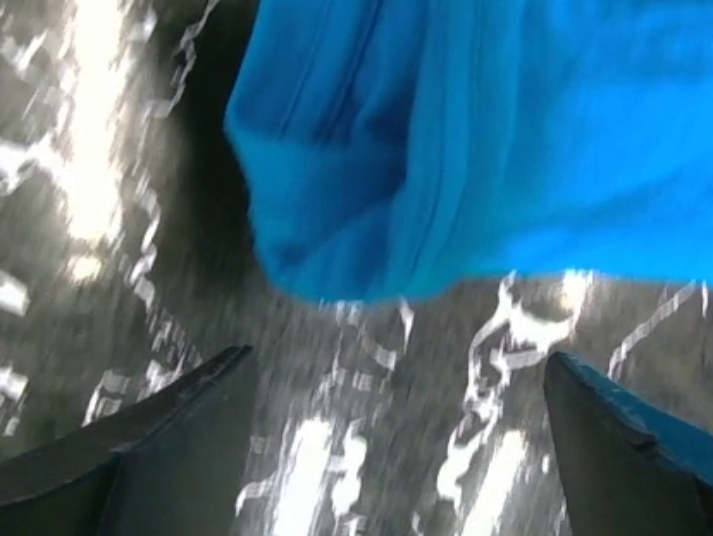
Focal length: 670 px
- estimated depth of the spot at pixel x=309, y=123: 14 cm
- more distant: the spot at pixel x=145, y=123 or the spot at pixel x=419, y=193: the spot at pixel x=145, y=123
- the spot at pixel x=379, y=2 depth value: 14 cm
